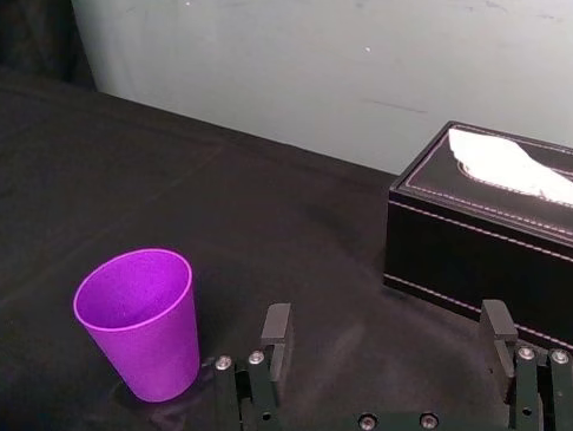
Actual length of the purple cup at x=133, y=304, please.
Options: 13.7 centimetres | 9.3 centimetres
9.3 centimetres
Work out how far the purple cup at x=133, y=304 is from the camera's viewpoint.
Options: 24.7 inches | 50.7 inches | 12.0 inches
12.0 inches
